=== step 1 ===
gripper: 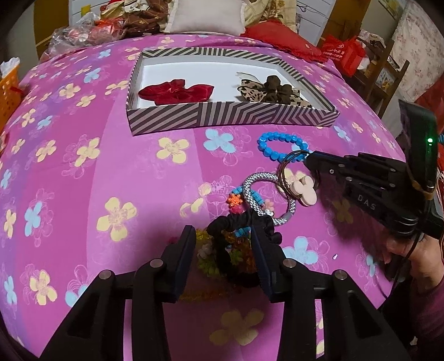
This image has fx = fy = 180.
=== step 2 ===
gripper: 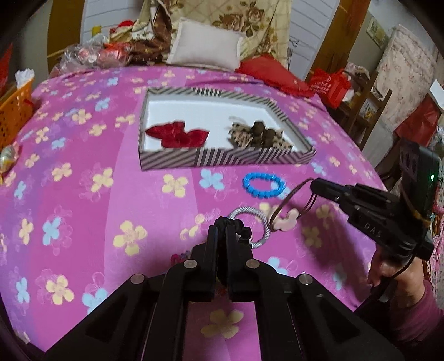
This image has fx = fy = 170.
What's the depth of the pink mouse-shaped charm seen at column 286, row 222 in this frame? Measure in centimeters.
It's roughly 21.2 cm from the lens.

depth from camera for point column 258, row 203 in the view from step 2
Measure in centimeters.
I'd estimate 23.6 cm.

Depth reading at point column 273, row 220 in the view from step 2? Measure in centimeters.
The depth is 21.6 cm.

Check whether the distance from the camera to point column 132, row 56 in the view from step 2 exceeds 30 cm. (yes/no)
yes

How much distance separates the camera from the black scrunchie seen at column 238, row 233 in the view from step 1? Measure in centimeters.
13.1 cm or so.

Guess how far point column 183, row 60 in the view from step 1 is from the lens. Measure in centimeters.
It's roughly 29.9 cm from the lens.

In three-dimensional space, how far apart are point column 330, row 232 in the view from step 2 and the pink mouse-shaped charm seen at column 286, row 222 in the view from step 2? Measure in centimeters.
Somewhere around 10.4 cm.

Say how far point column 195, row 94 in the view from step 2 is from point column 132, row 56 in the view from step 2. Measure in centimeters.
approx 64.4 cm

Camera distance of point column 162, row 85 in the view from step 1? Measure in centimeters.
Estimated at 21.7 cm.

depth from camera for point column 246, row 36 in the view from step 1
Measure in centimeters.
It's roughly 62.6 cm from the lens.

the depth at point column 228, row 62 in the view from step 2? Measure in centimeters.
About 74.6 cm from the camera.

